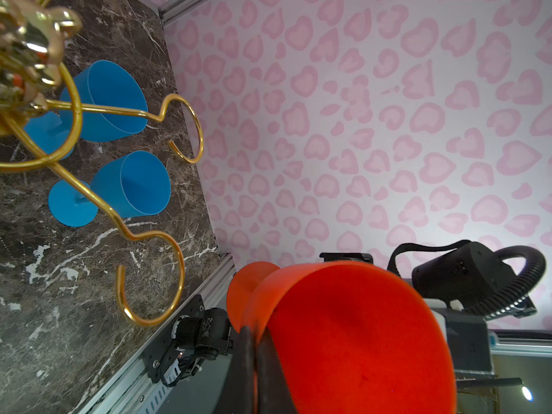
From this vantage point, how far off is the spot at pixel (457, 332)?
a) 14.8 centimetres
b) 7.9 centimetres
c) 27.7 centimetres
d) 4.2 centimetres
a)
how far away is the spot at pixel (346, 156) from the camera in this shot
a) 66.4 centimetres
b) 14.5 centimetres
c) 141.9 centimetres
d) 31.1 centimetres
a)
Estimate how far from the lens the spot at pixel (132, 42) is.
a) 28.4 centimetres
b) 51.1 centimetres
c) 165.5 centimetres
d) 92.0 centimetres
b)
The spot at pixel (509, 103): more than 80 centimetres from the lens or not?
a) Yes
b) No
b)
